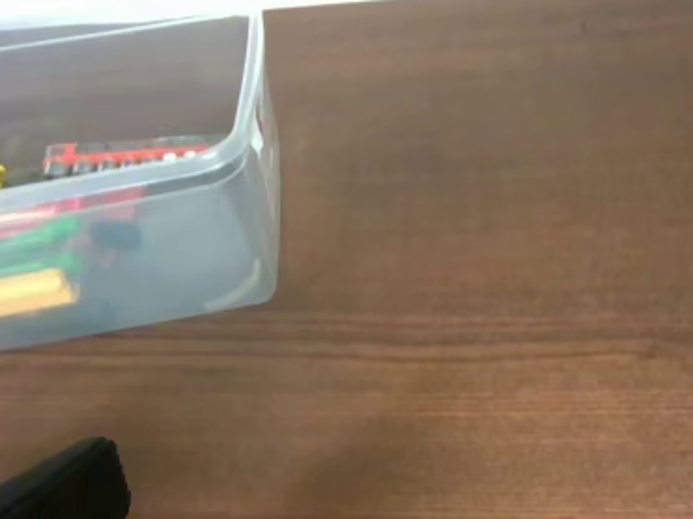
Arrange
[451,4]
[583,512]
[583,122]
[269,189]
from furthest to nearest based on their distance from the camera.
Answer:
1. [451,4]
2. [583,122]
3. [269,189]
4. [583,512]

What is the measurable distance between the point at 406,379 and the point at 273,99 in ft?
0.900

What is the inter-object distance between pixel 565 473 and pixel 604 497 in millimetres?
16

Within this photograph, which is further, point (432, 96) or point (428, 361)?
point (432, 96)

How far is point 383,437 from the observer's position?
0.834 ft

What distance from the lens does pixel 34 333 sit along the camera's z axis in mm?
316

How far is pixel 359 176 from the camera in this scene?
15.03 inches

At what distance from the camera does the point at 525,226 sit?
0.326 meters

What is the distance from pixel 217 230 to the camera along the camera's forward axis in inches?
10.93

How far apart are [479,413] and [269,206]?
0.479 ft

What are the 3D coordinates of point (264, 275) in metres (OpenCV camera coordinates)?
(-0.040, 0.008, 0.308)

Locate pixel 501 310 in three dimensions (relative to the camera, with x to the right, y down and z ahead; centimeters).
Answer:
(7.6, 2.5, 28.9)

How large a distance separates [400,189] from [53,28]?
0.232 metres

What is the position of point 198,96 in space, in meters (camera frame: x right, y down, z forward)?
(-0.096, -0.108, 0.412)

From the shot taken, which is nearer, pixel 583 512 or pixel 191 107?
pixel 583 512

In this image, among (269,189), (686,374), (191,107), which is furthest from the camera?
(191,107)

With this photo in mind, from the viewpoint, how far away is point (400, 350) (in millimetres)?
283

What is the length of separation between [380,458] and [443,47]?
0.355 meters

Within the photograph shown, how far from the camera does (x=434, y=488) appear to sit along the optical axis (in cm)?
23.5

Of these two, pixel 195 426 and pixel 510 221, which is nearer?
pixel 195 426

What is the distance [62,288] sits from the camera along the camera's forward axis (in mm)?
293

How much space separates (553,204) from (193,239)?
19.6 cm

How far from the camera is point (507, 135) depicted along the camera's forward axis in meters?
0.388
